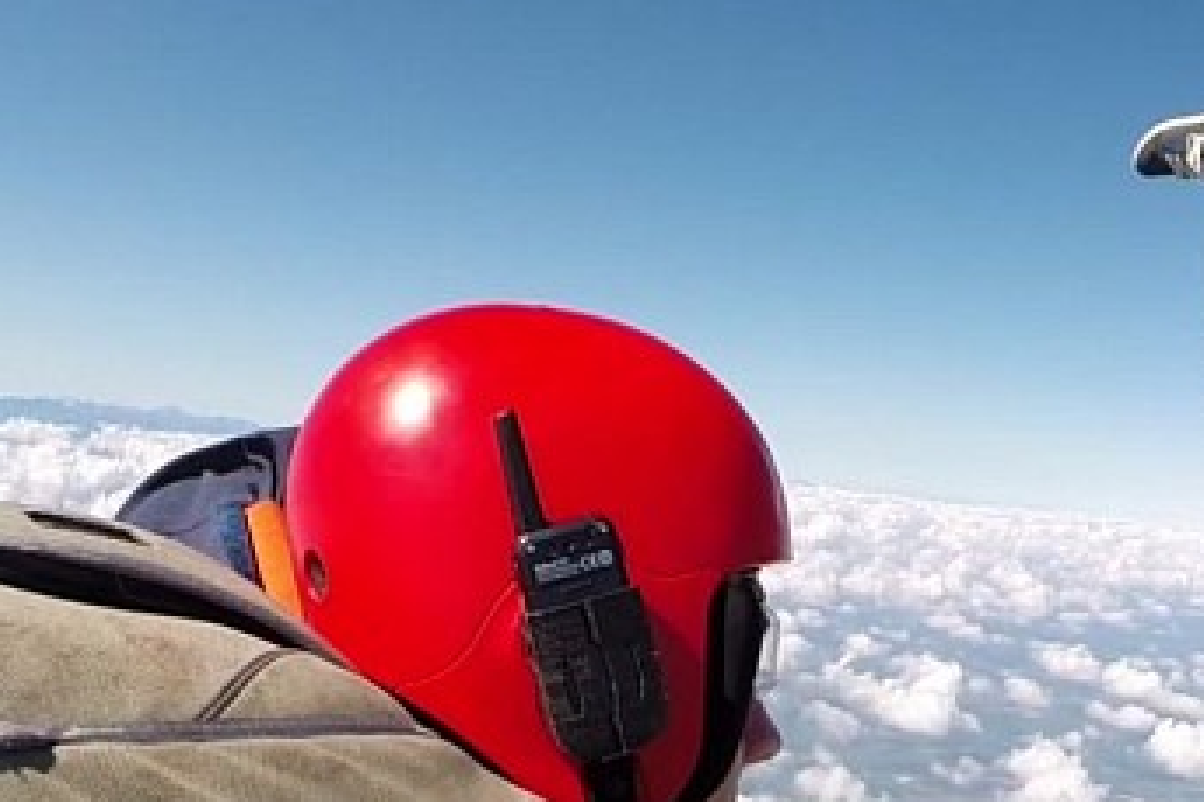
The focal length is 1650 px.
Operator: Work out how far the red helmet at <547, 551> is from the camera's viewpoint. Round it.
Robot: 80 cm.
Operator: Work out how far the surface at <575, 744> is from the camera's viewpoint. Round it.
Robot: 79 cm.
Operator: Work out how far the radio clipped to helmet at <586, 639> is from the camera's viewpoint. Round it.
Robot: 79 cm.
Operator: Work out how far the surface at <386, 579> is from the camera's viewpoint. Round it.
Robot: 84 cm.
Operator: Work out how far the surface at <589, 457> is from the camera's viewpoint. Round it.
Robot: 83 cm.
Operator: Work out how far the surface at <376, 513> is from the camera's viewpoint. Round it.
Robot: 84 cm.
